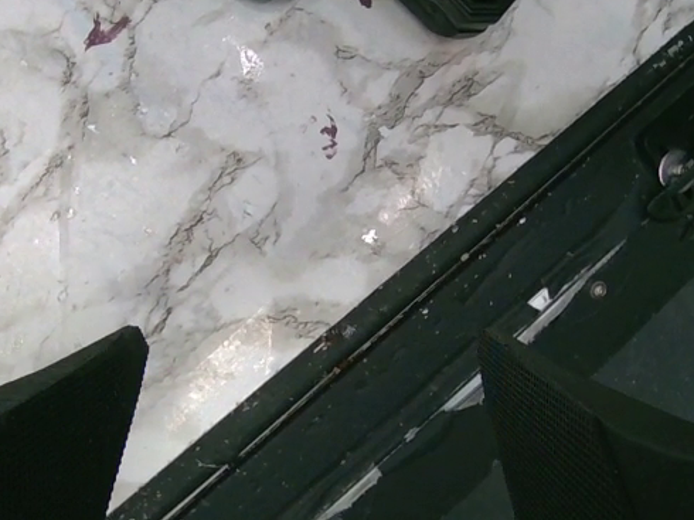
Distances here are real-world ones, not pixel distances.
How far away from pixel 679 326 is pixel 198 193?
0.348 meters

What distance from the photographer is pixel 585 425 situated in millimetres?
89

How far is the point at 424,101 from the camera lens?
1.121ft

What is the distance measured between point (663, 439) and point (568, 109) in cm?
33.2

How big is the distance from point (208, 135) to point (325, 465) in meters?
0.215

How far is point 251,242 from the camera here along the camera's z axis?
12.81 inches

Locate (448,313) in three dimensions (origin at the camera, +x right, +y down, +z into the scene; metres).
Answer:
(0.066, 0.035, 0.363)

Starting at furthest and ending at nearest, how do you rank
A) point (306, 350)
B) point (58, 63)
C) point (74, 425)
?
1. point (306, 350)
2. point (58, 63)
3. point (74, 425)

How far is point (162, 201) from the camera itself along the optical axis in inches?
12.23

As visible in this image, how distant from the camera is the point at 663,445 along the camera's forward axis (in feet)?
0.239

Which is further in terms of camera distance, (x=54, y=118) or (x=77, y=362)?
(x=54, y=118)

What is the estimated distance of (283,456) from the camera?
345 mm

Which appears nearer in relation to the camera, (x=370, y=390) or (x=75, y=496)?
(x=75, y=496)

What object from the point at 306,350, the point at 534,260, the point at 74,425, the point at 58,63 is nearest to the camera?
the point at 74,425

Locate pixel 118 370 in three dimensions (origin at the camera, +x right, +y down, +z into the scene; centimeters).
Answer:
(-5.4, 2.6, 12.9)

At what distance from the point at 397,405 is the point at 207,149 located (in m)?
0.198

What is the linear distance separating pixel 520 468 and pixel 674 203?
33.9cm

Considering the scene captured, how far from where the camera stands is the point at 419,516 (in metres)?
0.368

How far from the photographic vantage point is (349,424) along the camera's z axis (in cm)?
35.3

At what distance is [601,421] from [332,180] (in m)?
0.263

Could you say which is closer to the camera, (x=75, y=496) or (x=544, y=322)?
(x=75, y=496)

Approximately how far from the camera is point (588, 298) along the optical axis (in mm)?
382

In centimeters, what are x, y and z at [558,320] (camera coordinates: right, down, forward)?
(14.3, 4.1, 37.7)
